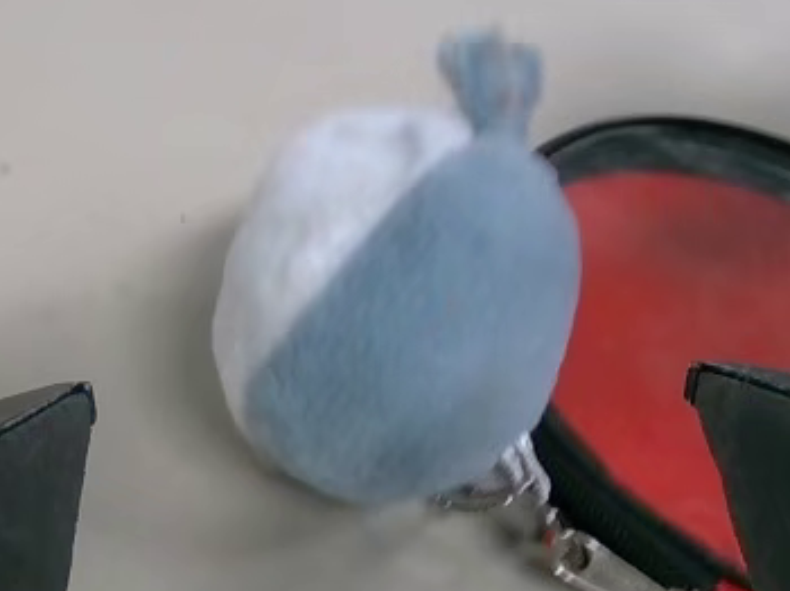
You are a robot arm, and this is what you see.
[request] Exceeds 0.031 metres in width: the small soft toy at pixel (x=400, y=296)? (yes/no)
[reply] yes
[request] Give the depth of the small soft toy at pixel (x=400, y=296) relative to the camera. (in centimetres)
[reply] 14.5
